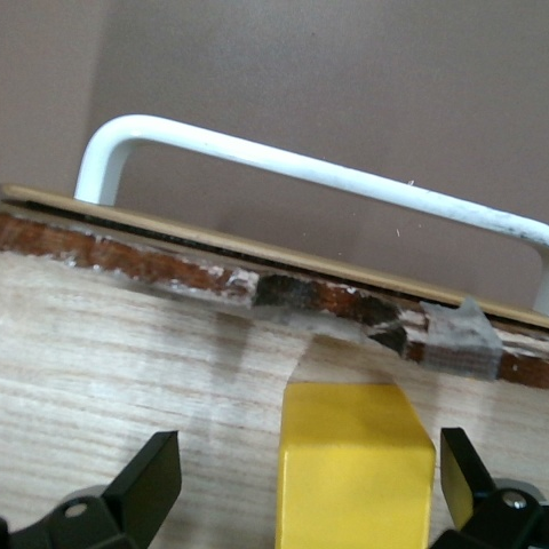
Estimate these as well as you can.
Operator: Should the robot move its gripper left or right to get away from the white handle?
Robot: right
Operator: The white handle is the destination. Which way should the yellow block at <356, 451> be pushed: left or right?
Robot: left
Operator: Does the white handle need to move down or up in the image so that it reaches the yellow block at <356, 451>?
Robot: down
